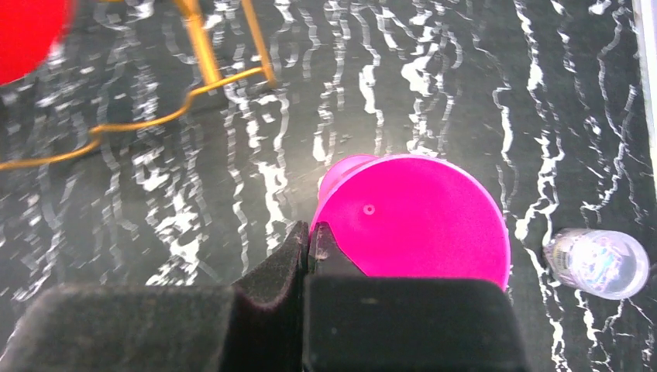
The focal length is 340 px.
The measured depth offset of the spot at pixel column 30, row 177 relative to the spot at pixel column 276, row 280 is 28.0 cm.
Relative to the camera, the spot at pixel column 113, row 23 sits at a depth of 36.8 cm.
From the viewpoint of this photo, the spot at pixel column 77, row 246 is 35.6 cm away.
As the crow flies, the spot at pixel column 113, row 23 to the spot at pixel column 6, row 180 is 20.7 cm.
